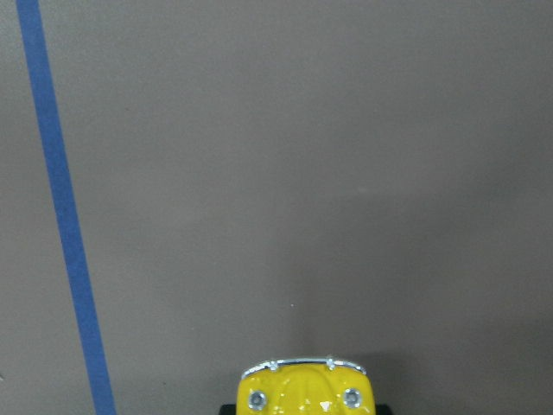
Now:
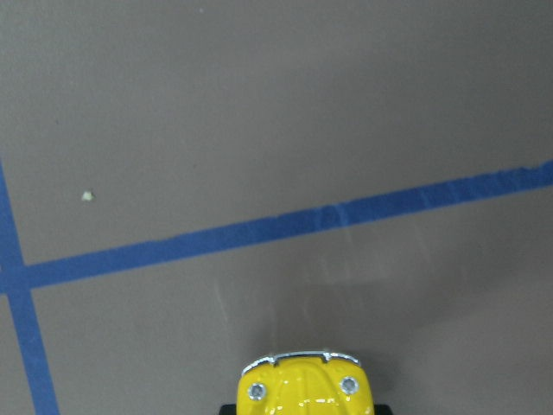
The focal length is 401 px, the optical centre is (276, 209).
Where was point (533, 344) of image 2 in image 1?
out of view
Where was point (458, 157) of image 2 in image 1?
out of view
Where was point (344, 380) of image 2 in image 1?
moved
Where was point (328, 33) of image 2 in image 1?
[402, 324]
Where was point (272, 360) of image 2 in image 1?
moved
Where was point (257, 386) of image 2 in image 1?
moved
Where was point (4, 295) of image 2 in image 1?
out of view
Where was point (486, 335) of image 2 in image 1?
out of view
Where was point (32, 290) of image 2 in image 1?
out of view
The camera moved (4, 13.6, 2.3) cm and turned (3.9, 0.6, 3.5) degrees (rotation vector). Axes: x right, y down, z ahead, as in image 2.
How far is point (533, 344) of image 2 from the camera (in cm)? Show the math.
In image 1: out of view, so can't triangulate
Estimated depth ≈ 17.0 cm
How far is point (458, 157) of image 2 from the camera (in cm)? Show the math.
In image 1: out of view, so can't triangulate
Estimated depth ≈ 16.7 cm
